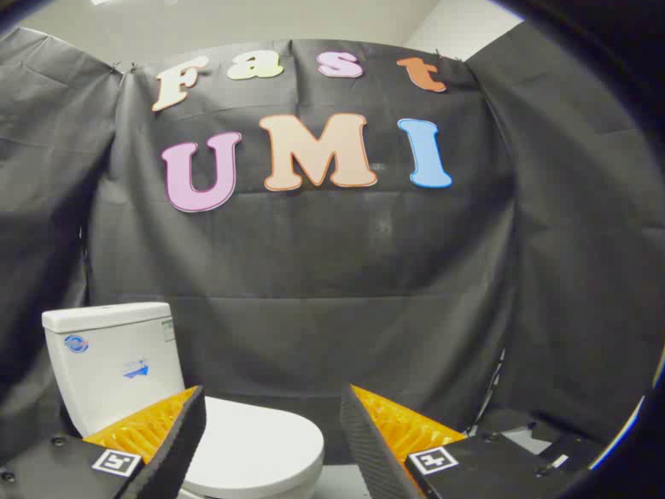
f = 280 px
Find the distance between the white toilet at pixel column 154, row 392 and the camera. Round it.

about 51 centimeters

What's the range from the camera to the black cloth wall at pixel column 324, row 290? Round it.

about 87 centimeters

Guess how far the spot at column 375, row 387 is from the lens. Round it.

about 81 centimeters

